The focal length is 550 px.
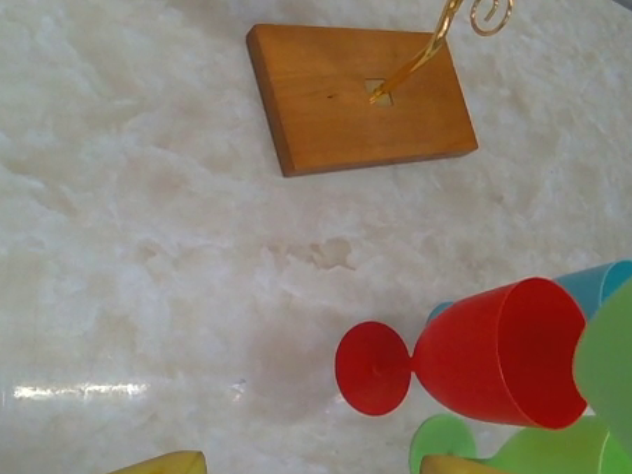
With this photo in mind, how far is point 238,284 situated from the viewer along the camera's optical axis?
0.397m

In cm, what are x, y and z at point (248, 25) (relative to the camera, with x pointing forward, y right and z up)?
(46.0, -5.5, 17.1)

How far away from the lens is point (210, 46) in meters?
0.437

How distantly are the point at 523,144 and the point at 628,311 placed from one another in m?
0.477

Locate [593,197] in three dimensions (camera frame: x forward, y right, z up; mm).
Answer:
(658, 329, 46)

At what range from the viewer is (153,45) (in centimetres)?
41.1

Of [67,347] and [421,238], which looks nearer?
[67,347]

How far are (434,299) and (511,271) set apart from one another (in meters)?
0.111

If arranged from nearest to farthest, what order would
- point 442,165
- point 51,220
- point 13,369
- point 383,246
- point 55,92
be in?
point 13,369 → point 51,220 → point 55,92 → point 383,246 → point 442,165

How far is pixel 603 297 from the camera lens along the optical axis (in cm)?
33.9

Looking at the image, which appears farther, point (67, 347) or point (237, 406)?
point (237, 406)

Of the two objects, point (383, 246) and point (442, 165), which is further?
point (442, 165)

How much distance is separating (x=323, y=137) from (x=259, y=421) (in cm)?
22.3

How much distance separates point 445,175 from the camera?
536 mm

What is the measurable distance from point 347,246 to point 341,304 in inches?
1.92

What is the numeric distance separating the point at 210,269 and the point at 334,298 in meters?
0.105

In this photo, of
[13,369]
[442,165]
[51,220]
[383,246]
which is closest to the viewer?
[13,369]

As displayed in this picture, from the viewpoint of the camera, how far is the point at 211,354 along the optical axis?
37.4 centimetres

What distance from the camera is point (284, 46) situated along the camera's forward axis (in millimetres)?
447

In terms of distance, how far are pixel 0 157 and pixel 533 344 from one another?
13.78 inches

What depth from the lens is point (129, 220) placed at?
36.9 cm

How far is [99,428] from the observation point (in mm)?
326

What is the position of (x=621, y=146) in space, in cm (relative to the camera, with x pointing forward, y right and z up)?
(72.0, 39.5, 11.7)
